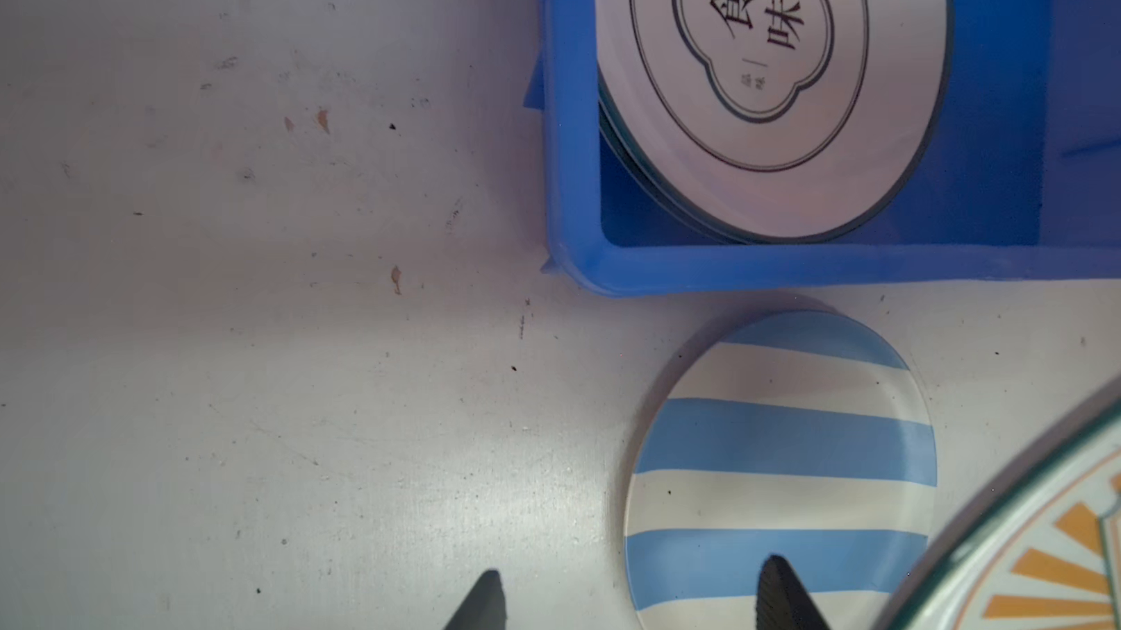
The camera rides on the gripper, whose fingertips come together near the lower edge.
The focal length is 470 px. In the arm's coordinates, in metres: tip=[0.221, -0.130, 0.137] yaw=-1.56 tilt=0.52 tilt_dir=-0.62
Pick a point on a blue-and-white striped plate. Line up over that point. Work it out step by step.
Blue-and-white striped plate: at (787, 449)
Where the gripper would land: (508, 439)
Offset right in the image ≈ 0.151 m
Offset up in the image ≈ -0.017 m
Image right, in the arm's axes = (cos(yaw), sin(yaw)) = (cos(-1.56), sin(-1.56)) = (0.011, -1.000)
Image up, in the arm's axes = (-sin(yaw), cos(yaw)) = (1.000, 0.011)
Move = offset right × image right + offset up × image up = 0.151 × (0.011, -1.000) + (-0.017) × (1.000, 0.011) = (-0.015, -0.151) m
Target = tip + move = (0.221, -0.130) + (-0.015, -0.151) = (0.206, -0.281) m
Length of the move = √((-0.015)² + (-0.151)²) = 0.152 m
Already lined up (within 0.02 m)? 0.152 ≥ 0.02, so no
